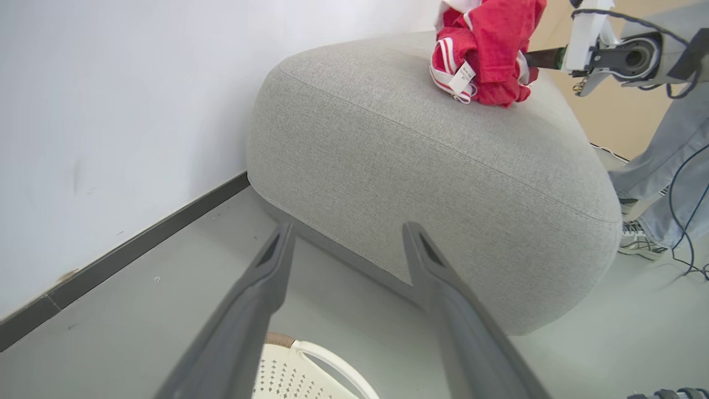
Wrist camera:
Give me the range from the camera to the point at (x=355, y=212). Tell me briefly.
Roughly 0.393 m from the viewpoint.
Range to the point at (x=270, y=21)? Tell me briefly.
Approximately 0.477 m.
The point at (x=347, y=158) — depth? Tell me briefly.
Around 0.363 m.
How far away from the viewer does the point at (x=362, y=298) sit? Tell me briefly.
Roughly 0.509 m.
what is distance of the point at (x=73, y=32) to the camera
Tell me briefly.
Approximately 0.254 m.
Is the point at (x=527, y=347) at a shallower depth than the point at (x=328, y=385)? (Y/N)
N
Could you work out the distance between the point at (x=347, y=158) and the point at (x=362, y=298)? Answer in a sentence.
I'd say 0.286 m.
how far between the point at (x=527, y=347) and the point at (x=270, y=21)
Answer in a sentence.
It's about 0.786 m.
